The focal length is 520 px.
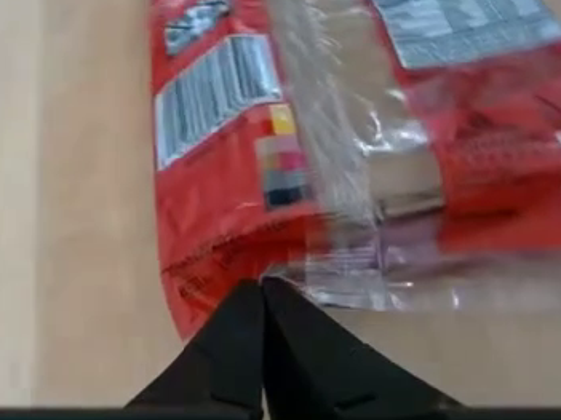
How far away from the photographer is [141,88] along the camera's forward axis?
0.550 ft

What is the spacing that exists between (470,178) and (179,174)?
0.215 ft

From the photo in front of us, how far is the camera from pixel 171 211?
122 mm

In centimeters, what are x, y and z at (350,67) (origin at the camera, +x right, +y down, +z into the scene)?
(1.7, -3.6, 13.6)

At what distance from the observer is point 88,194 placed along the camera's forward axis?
0.150 m

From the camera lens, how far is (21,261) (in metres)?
0.142

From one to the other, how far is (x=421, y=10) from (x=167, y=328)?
107 mm

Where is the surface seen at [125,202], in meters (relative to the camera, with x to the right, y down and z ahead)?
(-0.045, -0.002, 0.146)

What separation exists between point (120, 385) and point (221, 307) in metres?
0.047

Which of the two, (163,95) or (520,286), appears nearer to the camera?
(520,286)

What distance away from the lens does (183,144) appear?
5.17 inches

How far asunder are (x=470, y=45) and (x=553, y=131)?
32 mm

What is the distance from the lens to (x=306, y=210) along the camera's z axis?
0.111 m

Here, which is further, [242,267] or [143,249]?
[143,249]

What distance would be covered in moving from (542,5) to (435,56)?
32 mm

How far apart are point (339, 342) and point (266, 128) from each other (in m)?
0.062

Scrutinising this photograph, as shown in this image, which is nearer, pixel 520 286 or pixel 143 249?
pixel 520 286

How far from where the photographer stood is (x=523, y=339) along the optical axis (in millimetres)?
109

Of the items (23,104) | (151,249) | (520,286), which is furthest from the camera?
(23,104)

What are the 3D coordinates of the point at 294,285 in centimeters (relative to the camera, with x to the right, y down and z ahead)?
(0.3, 1.7, 11.7)

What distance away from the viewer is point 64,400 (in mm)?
119

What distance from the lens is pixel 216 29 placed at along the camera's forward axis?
0.149 meters

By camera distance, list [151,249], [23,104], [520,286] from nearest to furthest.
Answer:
[520,286]
[151,249]
[23,104]
